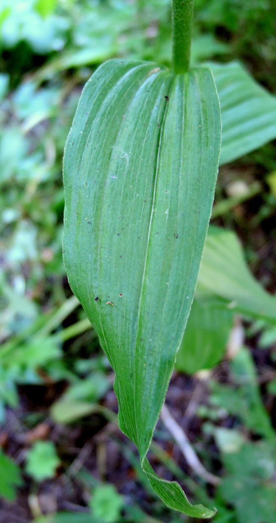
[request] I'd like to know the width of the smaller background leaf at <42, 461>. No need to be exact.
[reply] 21 mm
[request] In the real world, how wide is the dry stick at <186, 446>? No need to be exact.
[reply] 6 mm
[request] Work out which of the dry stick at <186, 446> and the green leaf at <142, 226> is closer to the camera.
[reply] the green leaf
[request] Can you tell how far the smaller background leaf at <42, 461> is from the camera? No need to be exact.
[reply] 268 mm
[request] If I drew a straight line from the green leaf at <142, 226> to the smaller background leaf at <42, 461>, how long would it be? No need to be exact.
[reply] 181 mm
